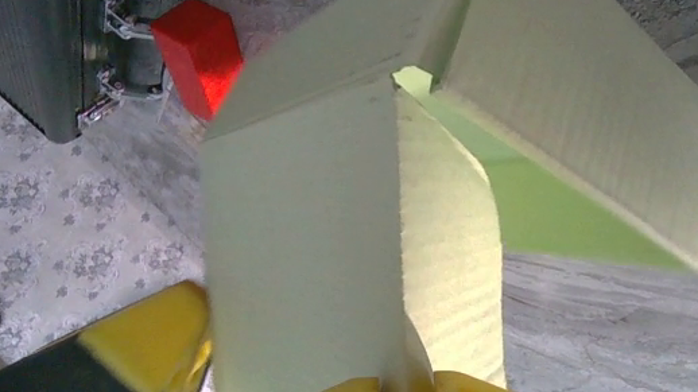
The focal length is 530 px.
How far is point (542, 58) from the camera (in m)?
0.093
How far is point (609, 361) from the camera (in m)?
0.298
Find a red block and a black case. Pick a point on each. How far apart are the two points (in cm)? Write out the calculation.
Red block: pixel (197, 38), depth ~ 26.0 cm
Black case: pixel (41, 49), depth ~ 27.5 cm
Offset across the image ~ 8.9 cm
Depth offset = 27.5 - 26.0 = 1.5 cm
Distance = sqrt(offset across the image**2 + depth offset**2) = sqrt(8.9**2 + 1.5**2) = 9.0 cm
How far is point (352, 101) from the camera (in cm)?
9.3
